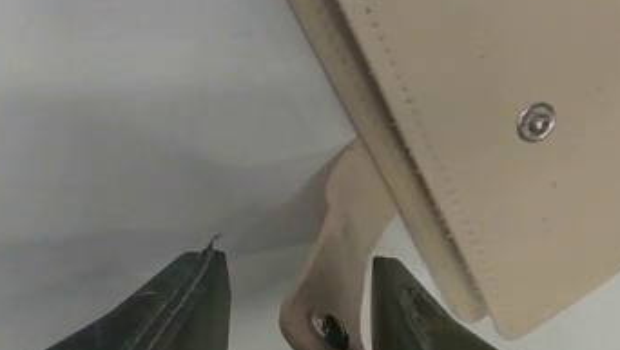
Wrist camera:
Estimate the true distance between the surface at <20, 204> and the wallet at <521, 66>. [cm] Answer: The real-world distance between the surface at <20, 204> and the wallet at <521, 66> is approximately 10.2 cm.
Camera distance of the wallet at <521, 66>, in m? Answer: The z-distance from the camera to the wallet at <521, 66> is 0.160 m.
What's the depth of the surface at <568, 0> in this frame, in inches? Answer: From where the picture was taken, the surface at <568, 0> is about 6.3 in away.
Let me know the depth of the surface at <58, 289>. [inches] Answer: From the viewpoint of this photo, the surface at <58, 289> is 6.1 in away.
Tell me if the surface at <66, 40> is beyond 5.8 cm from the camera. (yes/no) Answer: yes
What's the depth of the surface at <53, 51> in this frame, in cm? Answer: Looking through the camera, the surface at <53, 51> is about 13.9 cm away.
